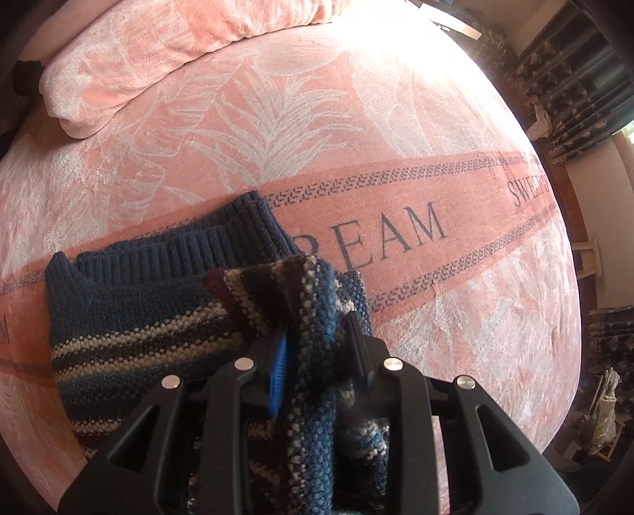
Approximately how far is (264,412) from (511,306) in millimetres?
332

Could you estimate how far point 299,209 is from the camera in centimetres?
21.1

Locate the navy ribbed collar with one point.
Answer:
(207, 245)

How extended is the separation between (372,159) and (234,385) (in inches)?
9.43

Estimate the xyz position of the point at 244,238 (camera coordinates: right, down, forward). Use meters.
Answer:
(-0.055, -0.016, 0.173)

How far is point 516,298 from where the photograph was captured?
0.824 feet

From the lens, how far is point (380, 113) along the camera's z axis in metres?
0.254

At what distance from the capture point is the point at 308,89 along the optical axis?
0.241 metres

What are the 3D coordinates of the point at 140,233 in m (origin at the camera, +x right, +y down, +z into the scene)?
(-0.164, -0.025, 0.177)

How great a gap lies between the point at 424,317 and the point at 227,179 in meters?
0.228

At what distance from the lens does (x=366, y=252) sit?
0.707ft

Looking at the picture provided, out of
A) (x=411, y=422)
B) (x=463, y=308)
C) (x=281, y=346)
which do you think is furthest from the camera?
(x=463, y=308)

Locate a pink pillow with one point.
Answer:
[139,59]

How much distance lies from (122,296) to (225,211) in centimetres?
11.1

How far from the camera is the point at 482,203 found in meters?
0.264

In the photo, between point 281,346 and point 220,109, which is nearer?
point 281,346

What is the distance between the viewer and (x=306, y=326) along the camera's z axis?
0.096 m

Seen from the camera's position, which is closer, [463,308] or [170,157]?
[170,157]

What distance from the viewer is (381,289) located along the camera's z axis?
0.211m
